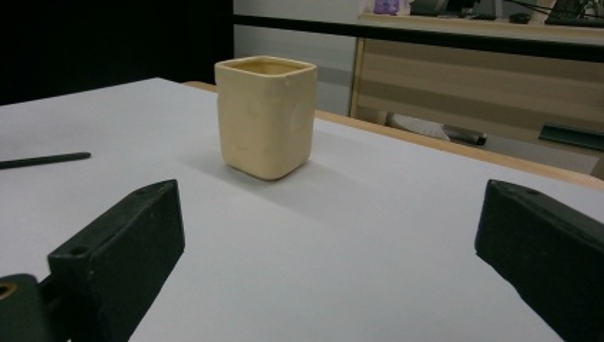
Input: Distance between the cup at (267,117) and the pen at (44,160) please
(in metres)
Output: 0.26
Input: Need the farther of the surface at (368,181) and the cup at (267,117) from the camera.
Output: surface at (368,181)
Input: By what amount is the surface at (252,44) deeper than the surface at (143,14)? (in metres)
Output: 0.47
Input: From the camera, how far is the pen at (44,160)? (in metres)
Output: 0.33
